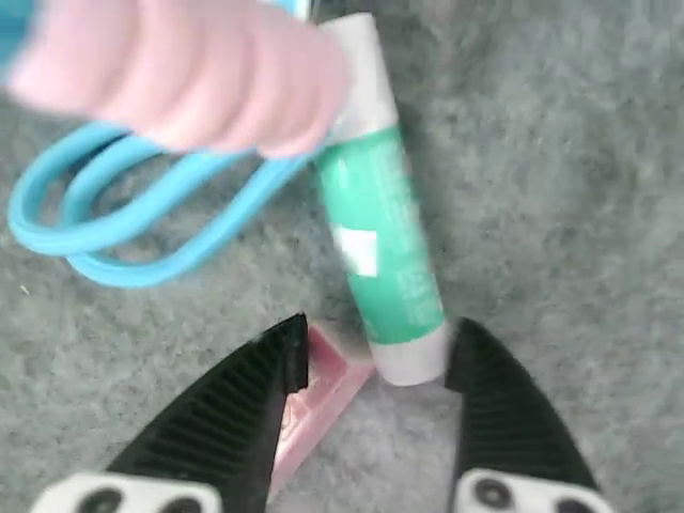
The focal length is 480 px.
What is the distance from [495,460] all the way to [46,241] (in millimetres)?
106

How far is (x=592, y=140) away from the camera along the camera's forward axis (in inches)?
4.66

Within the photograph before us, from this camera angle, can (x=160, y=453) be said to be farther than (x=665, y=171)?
No

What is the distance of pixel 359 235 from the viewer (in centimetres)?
11.3

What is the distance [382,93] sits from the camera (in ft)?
0.34

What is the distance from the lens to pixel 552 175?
0.12 meters

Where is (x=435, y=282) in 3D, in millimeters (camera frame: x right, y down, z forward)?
(22, 7, 124)

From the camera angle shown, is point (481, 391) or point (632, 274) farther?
point (632, 274)

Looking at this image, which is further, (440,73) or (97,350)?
(97,350)

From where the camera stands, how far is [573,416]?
0.15 metres

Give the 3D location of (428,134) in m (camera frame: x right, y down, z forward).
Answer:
(0.019, -0.030, 0.117)

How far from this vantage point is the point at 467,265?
129 mm

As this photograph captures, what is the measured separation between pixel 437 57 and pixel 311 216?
4.8 cm

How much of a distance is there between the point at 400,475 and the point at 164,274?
0.315ft

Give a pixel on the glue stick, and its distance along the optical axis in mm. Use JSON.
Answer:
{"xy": [384, 245], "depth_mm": 113}

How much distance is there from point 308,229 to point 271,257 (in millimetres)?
12

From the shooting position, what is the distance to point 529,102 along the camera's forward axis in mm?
115

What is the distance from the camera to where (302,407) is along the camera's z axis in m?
0.13
